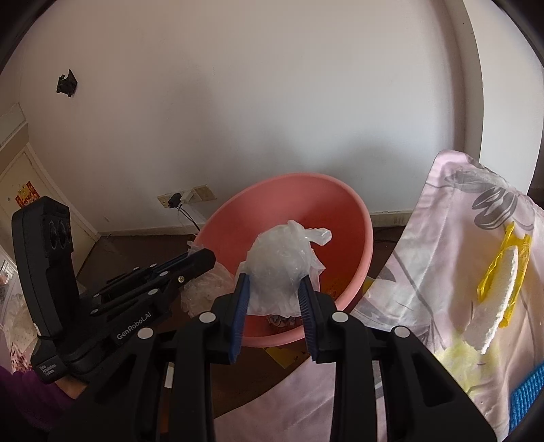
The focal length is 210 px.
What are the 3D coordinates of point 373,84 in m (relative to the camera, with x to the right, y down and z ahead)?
(0.252, -0.352, 0.398)

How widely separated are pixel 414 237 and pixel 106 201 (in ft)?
6.62

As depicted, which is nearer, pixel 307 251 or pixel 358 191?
pixel 307 251

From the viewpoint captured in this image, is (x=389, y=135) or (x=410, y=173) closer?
(x=389, y=135)

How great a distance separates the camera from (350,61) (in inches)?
14.59

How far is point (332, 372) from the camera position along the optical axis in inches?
5.20

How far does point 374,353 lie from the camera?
6.3 centimetres

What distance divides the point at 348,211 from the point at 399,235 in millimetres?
634

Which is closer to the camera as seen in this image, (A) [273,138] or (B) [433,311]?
(B) [433,311]

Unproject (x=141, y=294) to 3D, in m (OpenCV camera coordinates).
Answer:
(-0.081, 0.043, 0.106)

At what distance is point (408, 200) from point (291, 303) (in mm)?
700

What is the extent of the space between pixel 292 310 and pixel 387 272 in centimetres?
9.9

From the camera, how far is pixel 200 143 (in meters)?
0.71

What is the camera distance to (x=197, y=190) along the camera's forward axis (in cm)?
92.6

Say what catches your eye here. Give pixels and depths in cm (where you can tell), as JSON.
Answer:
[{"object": "floral cloth", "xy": [442, 245], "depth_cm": 15.7}, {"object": "plastic wrap", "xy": [204, 286], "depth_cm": 15.7}, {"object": "crumpled clear plastic bag", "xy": [279, 265]}]

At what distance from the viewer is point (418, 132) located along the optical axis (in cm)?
44.3

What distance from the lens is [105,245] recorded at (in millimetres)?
1990

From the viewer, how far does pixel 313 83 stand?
0.45 metres
